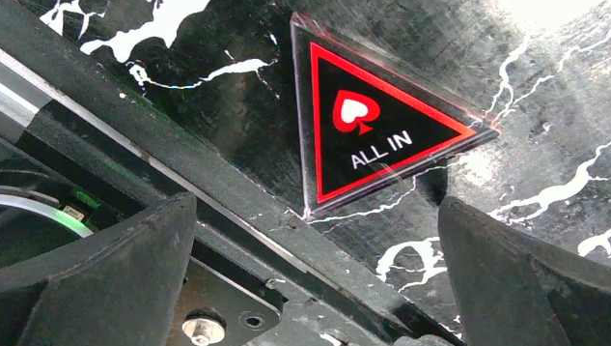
Relative to the camera, pixel <77, 250> sits at a depth of 96mm.
The real-world distance between pixel <609, 117> and pixel <437, 13> is approximately 67mm.
The nearer to the camera, of pixel <150, 168> and pixel <205, 41>, is pixel <205, 41>.
From where the picture was taken, pixel <609, 117> is about 126mm away.
The camera sees pixel <320, 45> at a depth of 113mm.
The z-distance from the camera to pixel <485, 235> is 107mm.
From the viewpoint of this photo, pixel <437, 13> is 111mm away.
The Euclidean distance from pixel <150, 168> to pixel <320, 45> measures 90mm.
